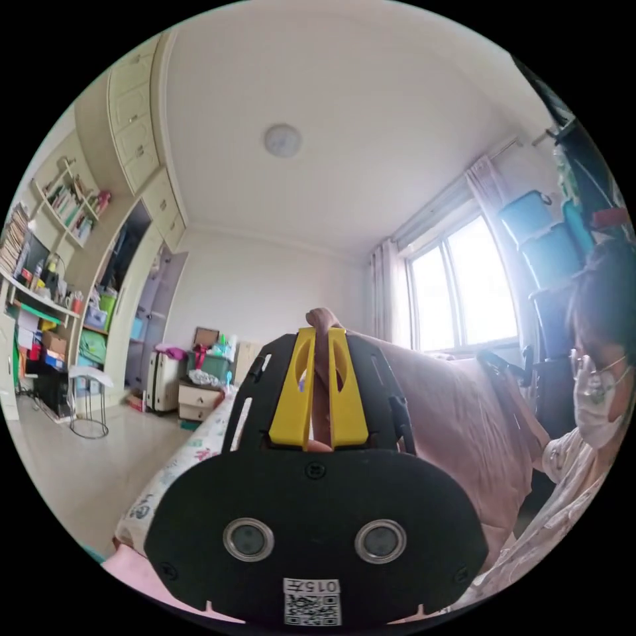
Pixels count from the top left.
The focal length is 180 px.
Query: What's the distance to pixel x=217, y=240 from the camera position? Report lengths in m.
Result: 3.63
Query: is pixel x=179, y=371 further away than 4.6m from cam
True or false?
Result: false
Query: i need the depth for pixel x=303, y=211
Report lengths in m.
Result: 3.29
Query: Is pixel x=267, y=332 located more distant from the camera compared to pixel x=251, y=167? True or false?
Result: true
Query: What's the range from the camera to pixel x=370, y=205? Report lengths in m.
Result: 2.94
Query: Let me know the depth of pixel x=190, y=376. Report lengths in m.
Result: 2.39
